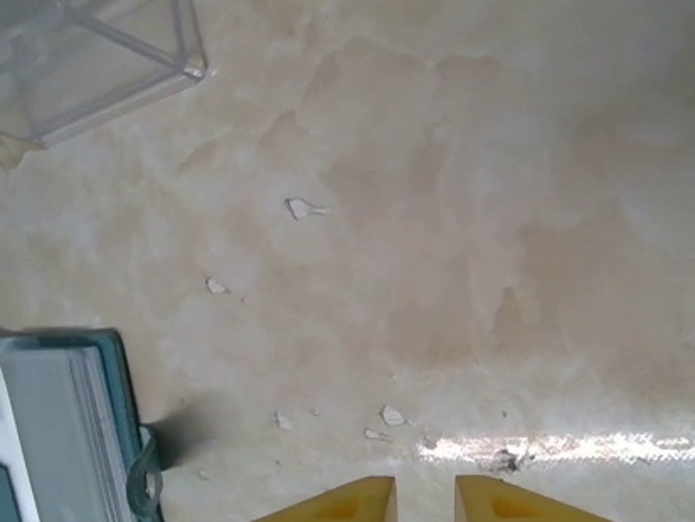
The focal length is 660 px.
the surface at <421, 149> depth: 7.3 inches
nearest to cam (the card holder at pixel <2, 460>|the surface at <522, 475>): The surface at <522, 475>
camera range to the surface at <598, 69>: 6.0 inches
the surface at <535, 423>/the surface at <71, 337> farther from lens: The surface at <71, 337>
